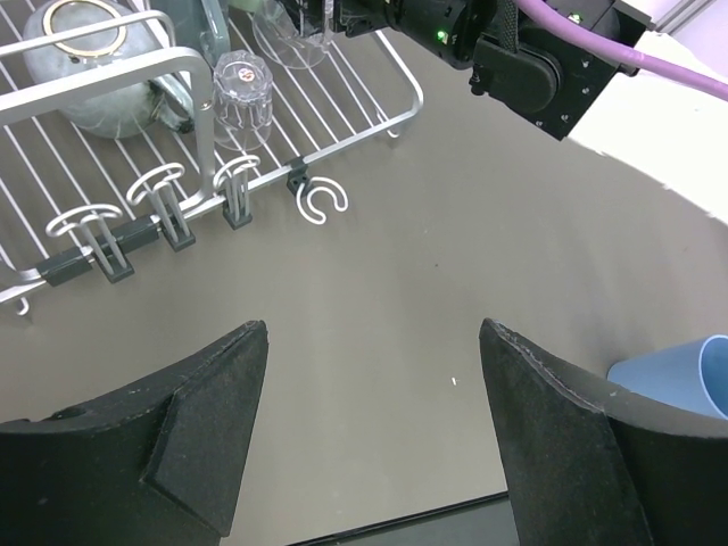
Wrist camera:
Which side of the grey-teal mug at (x=117, y=114), right or left in the camera view, faces away from the blue tumbler at (x=684, y=375)? -> left
If the grey-teal mug at (x=117, y=114) is going to bump into the blue tumbler at (x=684, y=375) by moving sideways, it has to move which way in the picture, left or right? -> right
